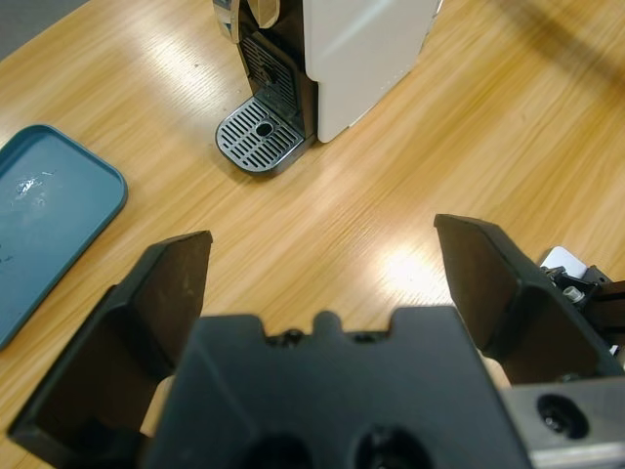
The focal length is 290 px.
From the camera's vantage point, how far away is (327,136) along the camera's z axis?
1.093 ft

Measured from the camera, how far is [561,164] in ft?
1.162

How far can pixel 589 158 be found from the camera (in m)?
0.358

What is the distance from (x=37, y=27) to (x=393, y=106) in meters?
1.997

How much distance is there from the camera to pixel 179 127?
0.348 m

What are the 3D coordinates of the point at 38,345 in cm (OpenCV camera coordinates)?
(-28.0, 9.2, 28.2)

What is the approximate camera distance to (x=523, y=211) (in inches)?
13.25

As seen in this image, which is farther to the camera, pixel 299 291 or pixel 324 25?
pixel 299 291

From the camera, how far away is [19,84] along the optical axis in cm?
35.7

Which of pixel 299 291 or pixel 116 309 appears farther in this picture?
pixel 299 291

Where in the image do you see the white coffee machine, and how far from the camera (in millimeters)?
(362, 59), 270 millimeters

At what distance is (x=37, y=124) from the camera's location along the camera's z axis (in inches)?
12.99

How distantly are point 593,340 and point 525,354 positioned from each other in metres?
0.021

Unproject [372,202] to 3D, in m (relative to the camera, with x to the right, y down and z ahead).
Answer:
(0.061, -0.058, 0.334)

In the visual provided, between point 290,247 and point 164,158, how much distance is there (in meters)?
0.183

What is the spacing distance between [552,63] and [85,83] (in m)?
0.627

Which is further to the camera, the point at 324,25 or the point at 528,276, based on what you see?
the point at 324,25

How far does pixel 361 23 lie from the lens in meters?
0.232
